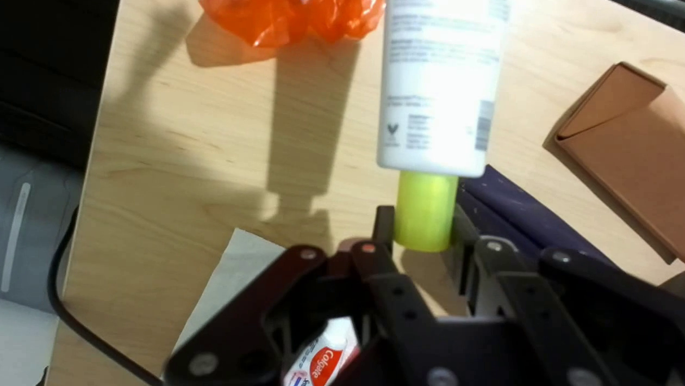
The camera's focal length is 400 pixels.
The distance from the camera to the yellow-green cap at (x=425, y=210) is 0.15m.
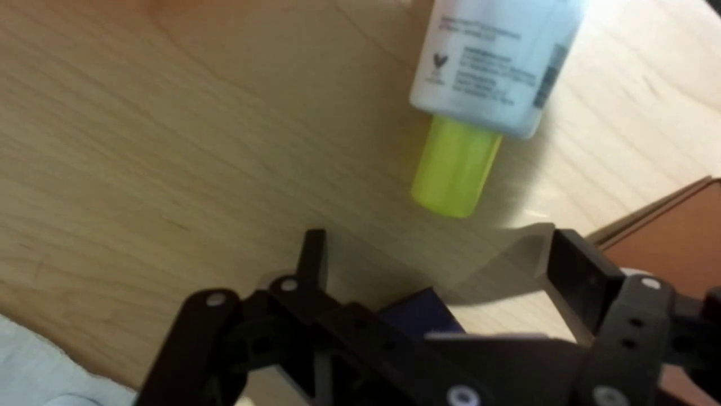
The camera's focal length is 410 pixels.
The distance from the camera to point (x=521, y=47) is 0.11m.
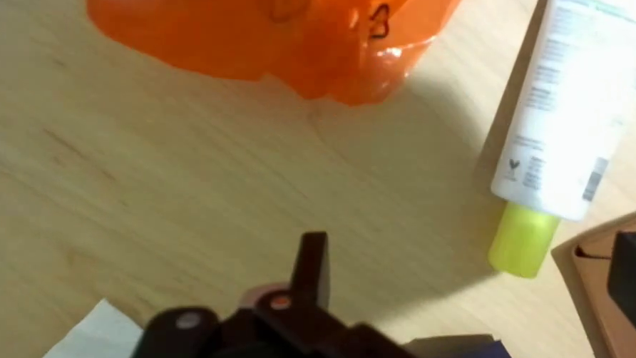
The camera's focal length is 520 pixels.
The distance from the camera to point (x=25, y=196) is 0.26m.
